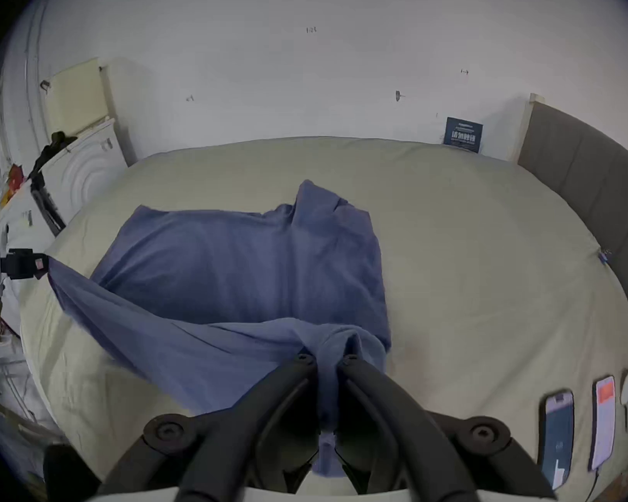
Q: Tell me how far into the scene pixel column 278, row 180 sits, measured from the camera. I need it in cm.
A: ~53.2 centimetres
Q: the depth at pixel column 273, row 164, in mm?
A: ~620 millimetres
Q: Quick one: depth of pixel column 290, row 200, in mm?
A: ~453 millimetres
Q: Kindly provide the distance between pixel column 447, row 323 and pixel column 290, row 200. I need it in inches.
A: ~14.5 inches
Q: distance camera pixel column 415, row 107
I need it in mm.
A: ~696 millimetres
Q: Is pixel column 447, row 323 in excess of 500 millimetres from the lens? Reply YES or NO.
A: NO
